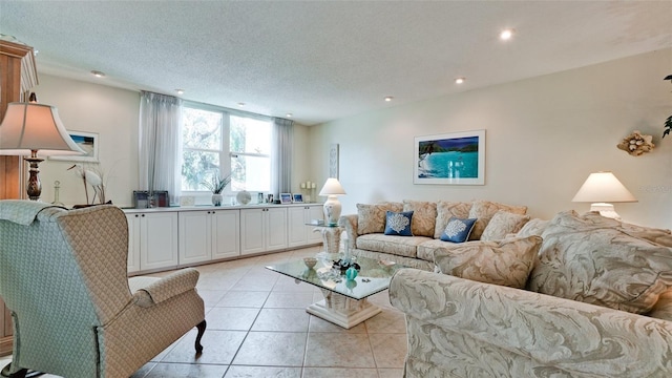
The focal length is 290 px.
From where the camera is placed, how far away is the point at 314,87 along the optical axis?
3.84 metres

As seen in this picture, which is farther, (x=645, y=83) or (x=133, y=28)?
(x=645, y=83)

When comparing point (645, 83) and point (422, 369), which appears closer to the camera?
point (422, 369)

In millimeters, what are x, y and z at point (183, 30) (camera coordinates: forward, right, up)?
(2430, -1282, 1326)

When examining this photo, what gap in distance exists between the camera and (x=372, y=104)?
15.3 feet

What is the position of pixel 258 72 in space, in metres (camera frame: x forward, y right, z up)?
(3.34, -0.89, 1.34)

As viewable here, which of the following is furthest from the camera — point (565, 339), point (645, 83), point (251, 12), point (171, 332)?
point (645, 83)

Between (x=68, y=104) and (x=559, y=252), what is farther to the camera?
(x=68, y=104)

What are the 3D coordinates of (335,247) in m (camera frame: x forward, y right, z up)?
(4.35, -0.01, -0.88)

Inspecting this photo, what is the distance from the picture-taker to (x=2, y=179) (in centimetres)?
186

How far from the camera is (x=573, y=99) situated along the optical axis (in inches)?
127

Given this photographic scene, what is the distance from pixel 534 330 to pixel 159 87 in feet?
15.0

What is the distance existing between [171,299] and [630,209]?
4183mm

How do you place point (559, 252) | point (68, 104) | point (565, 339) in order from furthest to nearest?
point (68, 104), point (559, 252), point (565, 339)

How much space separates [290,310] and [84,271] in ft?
5.75

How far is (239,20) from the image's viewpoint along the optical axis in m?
2.28

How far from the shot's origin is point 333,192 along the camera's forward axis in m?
4.71

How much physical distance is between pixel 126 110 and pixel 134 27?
6.97ft

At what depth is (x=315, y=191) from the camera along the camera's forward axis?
6.18m

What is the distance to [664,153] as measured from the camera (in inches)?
108

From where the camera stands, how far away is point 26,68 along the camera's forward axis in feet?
6.73

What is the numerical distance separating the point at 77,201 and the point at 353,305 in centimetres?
379

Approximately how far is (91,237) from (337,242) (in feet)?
11.0
